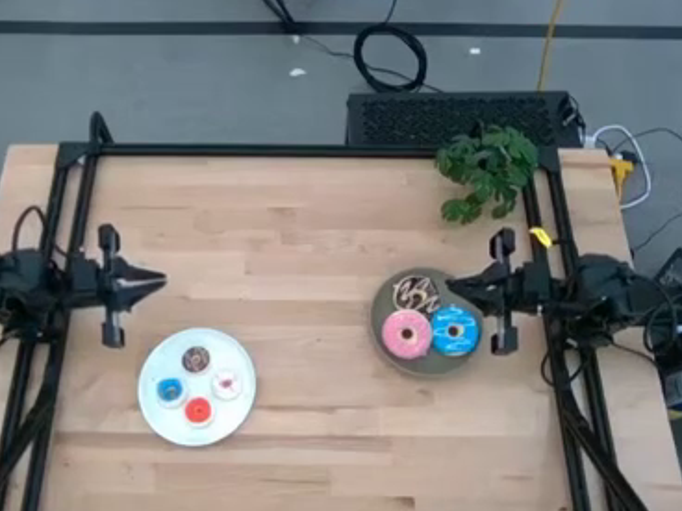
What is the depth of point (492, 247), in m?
0.923
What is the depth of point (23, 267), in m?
0.788
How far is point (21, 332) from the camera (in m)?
0.925
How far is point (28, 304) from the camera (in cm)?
85.6
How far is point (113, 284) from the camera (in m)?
0.880
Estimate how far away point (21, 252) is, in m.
0.797
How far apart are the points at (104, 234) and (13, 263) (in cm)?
13.2
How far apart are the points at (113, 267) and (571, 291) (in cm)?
65.5
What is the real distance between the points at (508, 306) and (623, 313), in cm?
16.4
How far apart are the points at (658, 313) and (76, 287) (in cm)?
83.4
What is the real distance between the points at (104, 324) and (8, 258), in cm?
15.7
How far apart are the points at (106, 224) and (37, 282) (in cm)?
12.8
